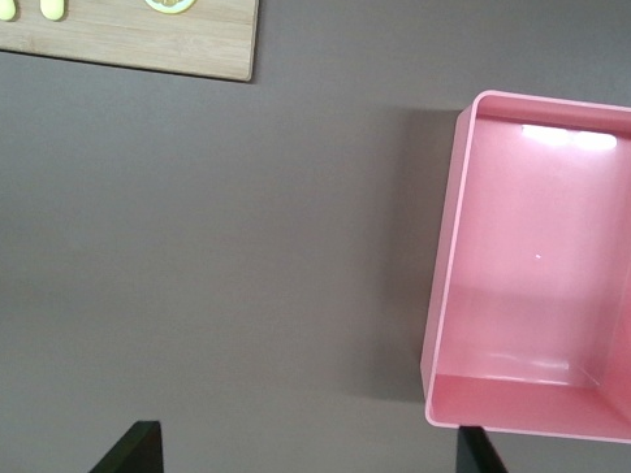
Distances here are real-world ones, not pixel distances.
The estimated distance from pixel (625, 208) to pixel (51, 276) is 64.2 centimetres.
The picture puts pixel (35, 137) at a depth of 55.4 centimetres.
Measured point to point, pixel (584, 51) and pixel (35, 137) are 58.3 centimetres apart.
